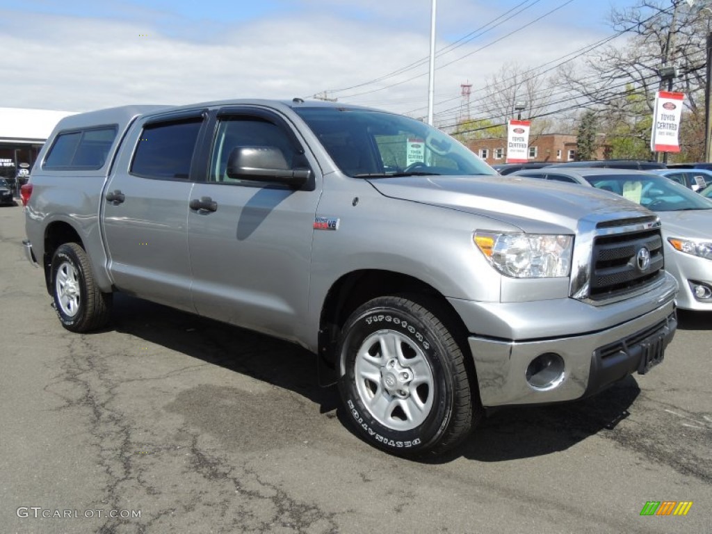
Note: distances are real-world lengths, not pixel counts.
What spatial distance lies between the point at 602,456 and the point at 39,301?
676 cm

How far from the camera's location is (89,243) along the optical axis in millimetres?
5559

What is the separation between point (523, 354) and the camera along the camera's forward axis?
9.52 feet

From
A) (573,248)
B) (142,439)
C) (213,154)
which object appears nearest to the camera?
(573,248)

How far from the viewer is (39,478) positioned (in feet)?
10.7

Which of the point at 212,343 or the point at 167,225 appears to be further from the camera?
the point at 212,343

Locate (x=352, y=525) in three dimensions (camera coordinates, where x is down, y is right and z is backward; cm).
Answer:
(116, -2, -283)

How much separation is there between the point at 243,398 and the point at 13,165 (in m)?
42.6

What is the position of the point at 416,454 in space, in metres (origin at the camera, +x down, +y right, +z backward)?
(1.00, 0.32, -3.37)

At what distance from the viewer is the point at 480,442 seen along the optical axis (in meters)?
3.66

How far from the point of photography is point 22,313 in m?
7.00

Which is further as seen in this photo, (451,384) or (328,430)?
(328,430)

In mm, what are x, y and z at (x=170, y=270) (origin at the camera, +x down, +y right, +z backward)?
(24, -1398, -4730)

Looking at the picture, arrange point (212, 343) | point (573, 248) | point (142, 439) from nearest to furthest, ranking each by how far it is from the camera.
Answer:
point (573, 248) → point (142, 439) → point (212, 343)

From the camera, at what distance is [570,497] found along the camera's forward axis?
303cm

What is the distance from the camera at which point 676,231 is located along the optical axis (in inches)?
237

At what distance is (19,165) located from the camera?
40875 millimetres

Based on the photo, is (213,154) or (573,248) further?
(213,154)

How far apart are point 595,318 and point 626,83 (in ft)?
140

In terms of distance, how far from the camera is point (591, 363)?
299cm

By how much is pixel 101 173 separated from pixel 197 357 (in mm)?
1796

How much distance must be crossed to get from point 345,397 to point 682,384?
261 cm

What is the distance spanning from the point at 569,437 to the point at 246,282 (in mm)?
2215
